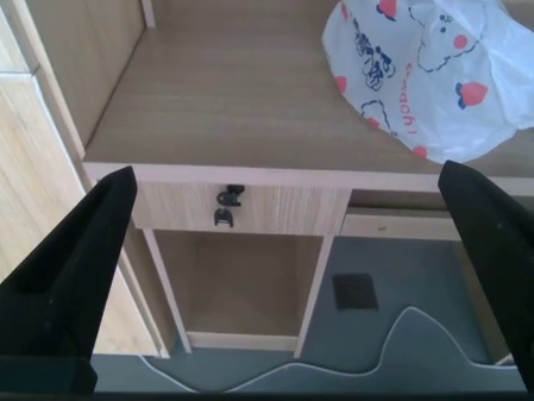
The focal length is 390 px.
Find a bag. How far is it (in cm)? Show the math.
Position in the image: (440, 56)
Edge pixels: (393, 136), (501, 4)
Size in pixels = √((501 − 393)² + (136 − 4)²) = 171 px
Actual size ≈ 16.1 cm
Depth = focal length × actual size / size in pixels = 390 × 16.1 / 171 = 36.7 cm
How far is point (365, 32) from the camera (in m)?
0.46
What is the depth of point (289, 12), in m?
0.69
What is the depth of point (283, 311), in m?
0.94
